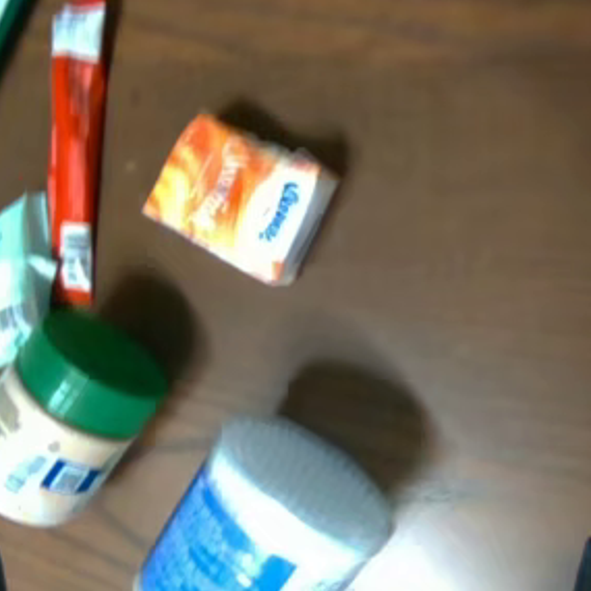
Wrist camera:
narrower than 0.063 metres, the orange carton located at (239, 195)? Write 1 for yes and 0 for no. 1
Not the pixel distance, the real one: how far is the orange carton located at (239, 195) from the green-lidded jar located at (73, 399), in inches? I get 4.3 inches.
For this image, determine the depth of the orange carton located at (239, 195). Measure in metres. I'd estimate 0.283 metres.
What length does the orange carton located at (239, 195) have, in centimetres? Estimated 7.2 centimetres.
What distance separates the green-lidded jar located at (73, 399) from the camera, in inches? Depth: 11.1 inches.
